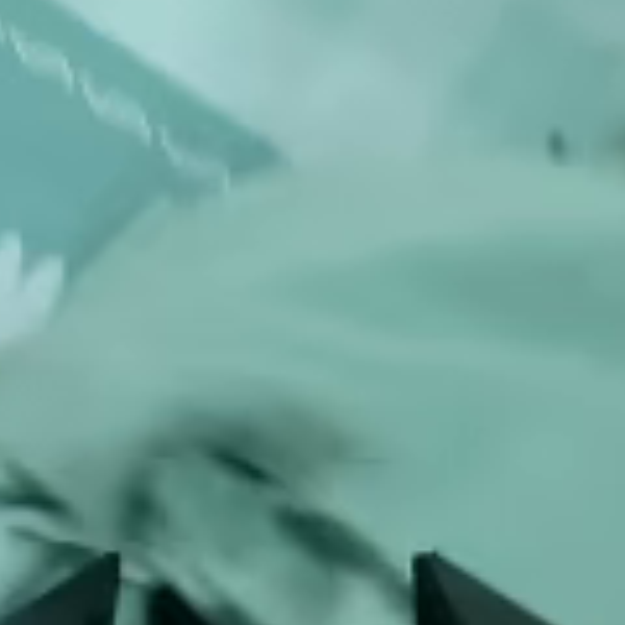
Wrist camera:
Q: Let me know the depth of pixel <23, 200>. Answer in centimetres. Return JSON.
A: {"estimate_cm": 42.4}
Q: distance from camera to pixel <450, 335> (centimetres)? Return JSON.
A: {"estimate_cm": 37.0}
Q: Give the 3D distance separating pixel <450, 335> and pixel <28, 263>. Answer in centimetres. Return JSON.
A: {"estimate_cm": 15.6}
